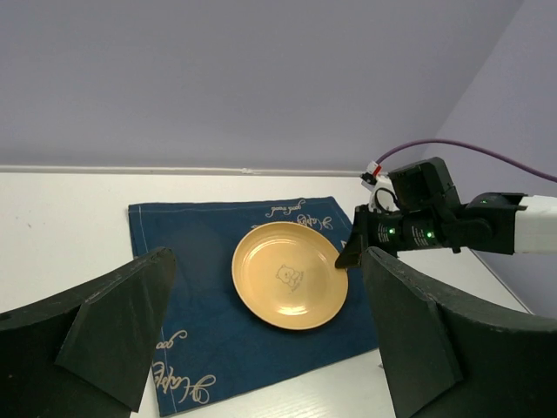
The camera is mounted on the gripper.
**Question:** Is the blue cloth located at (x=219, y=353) right of the gripper or left of it?
**Answer:** left

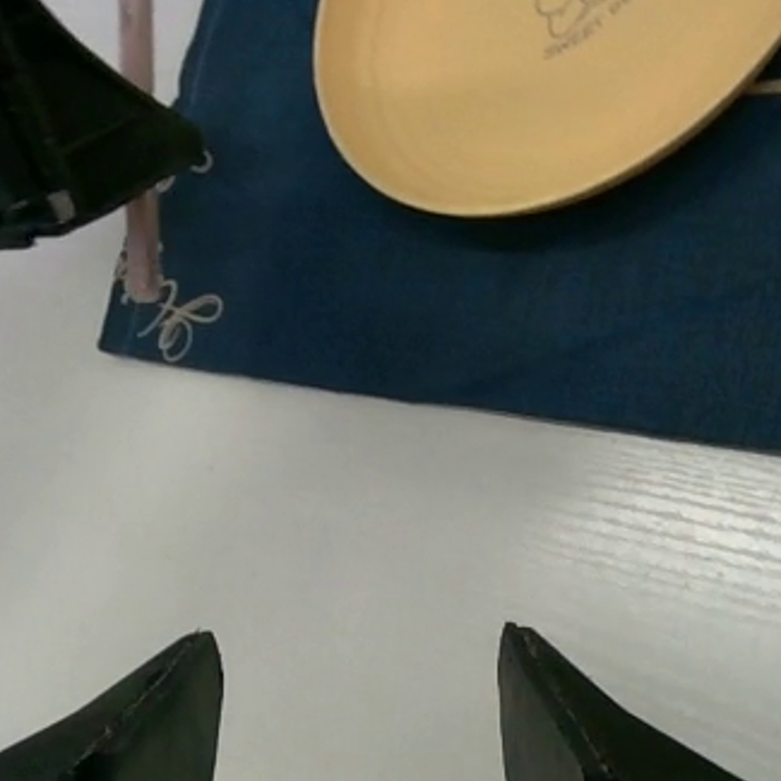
**Question:** Is the plate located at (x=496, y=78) right of the gripper or left of it?
**Answer:** right

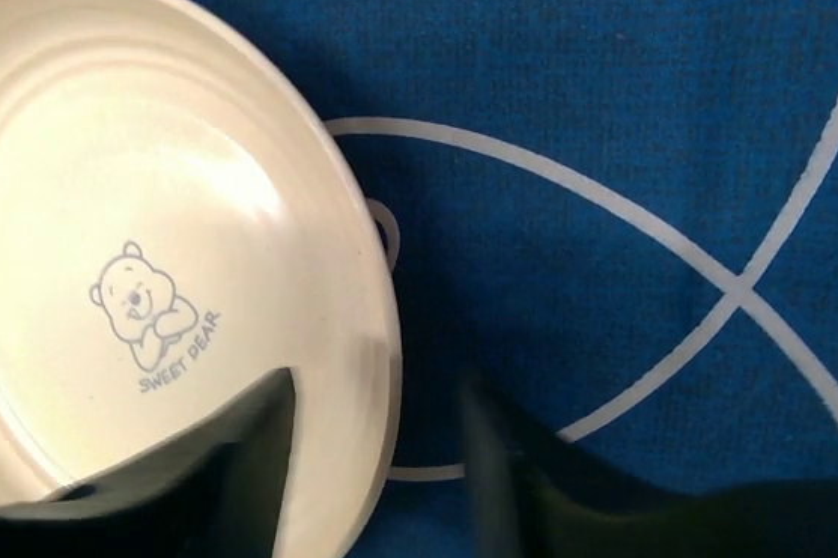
**Question:** Is the plate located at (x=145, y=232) right of the gripper or left of it?
**Answer:** left

